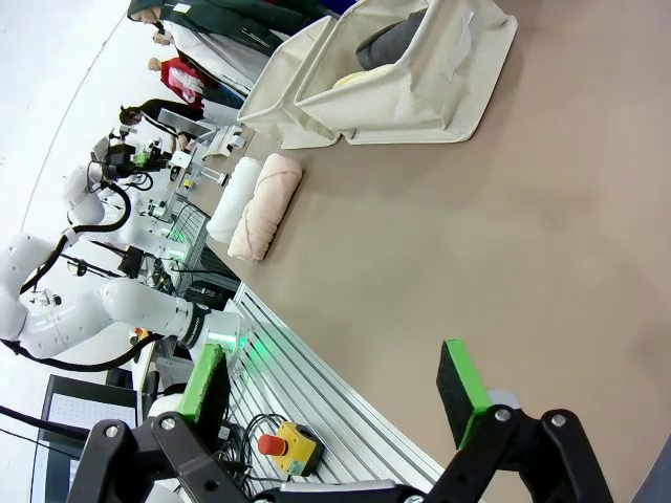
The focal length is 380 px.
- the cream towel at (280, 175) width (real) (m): 0.070
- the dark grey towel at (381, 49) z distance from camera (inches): 19.4
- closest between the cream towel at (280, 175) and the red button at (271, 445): red button
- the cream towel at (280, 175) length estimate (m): 0.211
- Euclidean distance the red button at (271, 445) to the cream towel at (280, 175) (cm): 49.3
